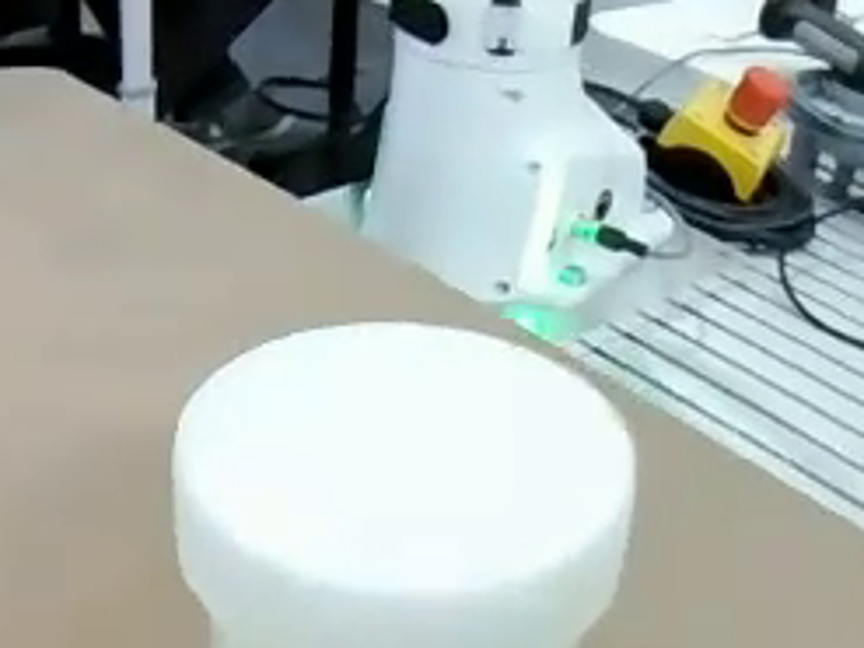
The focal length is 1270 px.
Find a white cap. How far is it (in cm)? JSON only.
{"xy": [397, 488], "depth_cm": 13.0}
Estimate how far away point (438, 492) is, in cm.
13.1
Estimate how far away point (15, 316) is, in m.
0.484
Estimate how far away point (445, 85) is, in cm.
69.4
